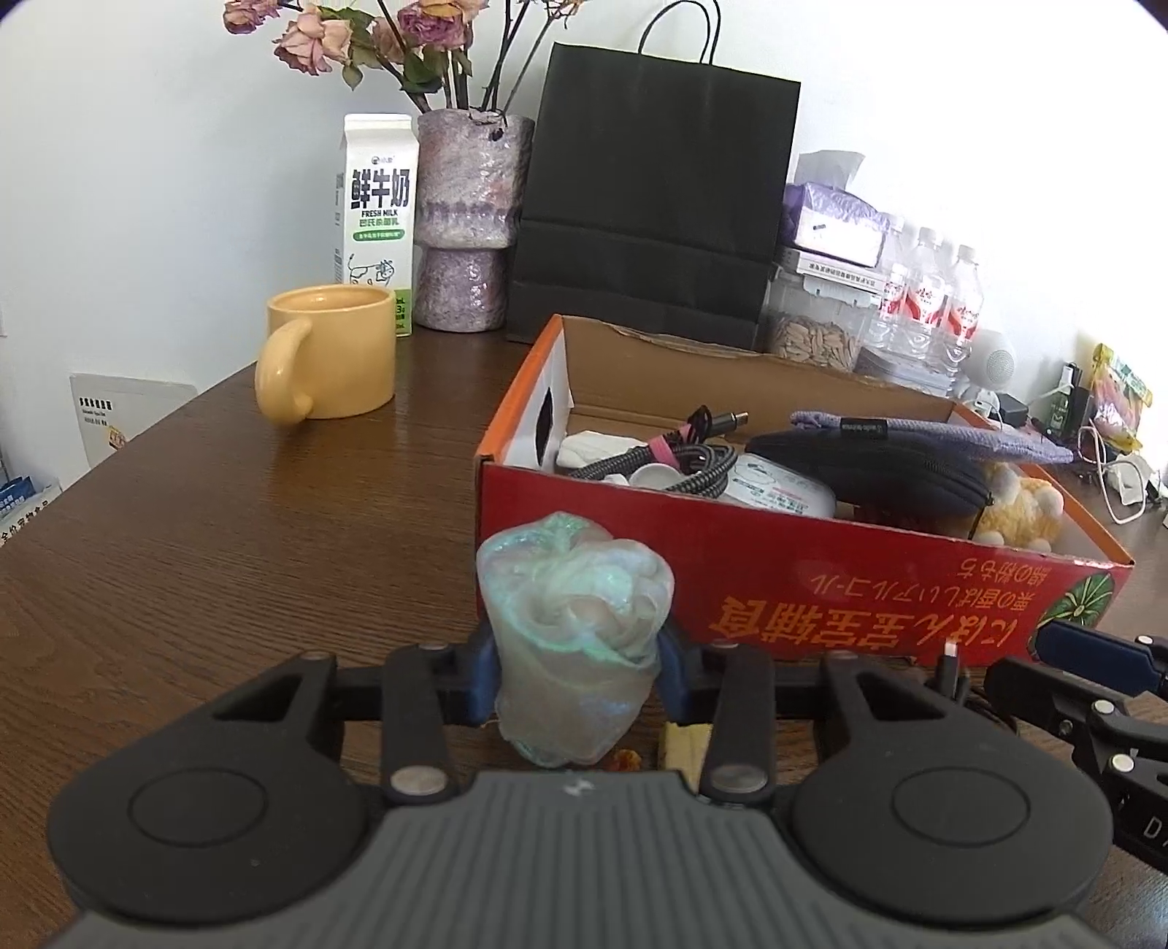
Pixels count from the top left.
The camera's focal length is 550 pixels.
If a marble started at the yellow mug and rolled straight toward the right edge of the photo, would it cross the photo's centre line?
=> Yes.
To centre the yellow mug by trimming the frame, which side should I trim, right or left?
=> Right.
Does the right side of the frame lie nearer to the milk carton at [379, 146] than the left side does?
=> No.
